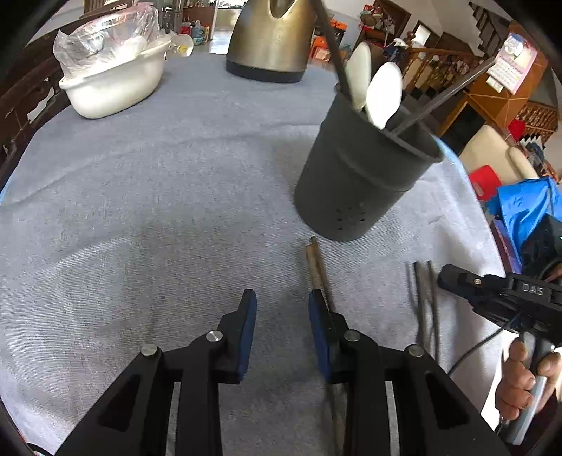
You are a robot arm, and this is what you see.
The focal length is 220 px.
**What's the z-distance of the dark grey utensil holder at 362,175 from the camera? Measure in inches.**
4.3

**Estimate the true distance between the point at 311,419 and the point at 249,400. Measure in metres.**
0.042

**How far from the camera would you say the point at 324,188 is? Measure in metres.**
0.136

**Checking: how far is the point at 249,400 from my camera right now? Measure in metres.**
0.099

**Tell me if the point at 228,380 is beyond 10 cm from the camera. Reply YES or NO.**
NO.

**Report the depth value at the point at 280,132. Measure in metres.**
0.221

